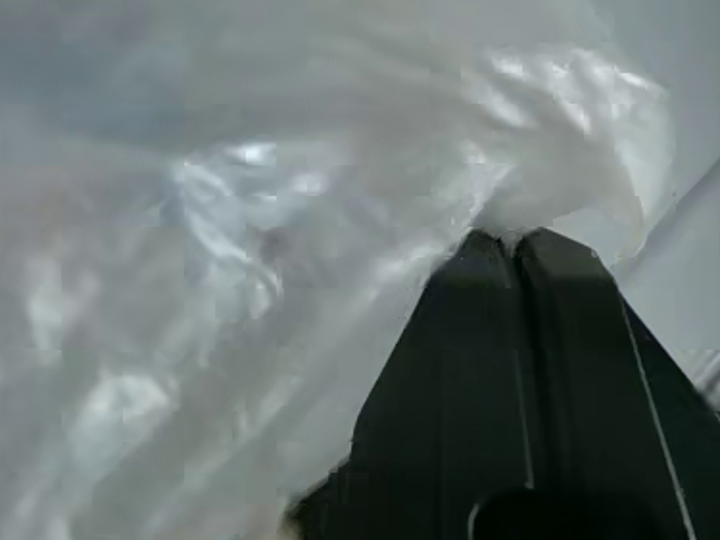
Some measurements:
please estimate depth for point (477, 423)
Roughly is fine. -> 6 cm
Estimate depth: point (603, 281). Roughly is fine. -> 8 cm
depth of point (661, 441)
Roughly is fine. -> 6 cm
Say the depth of point (626, 306). Roughly is fine. -> 8 cm
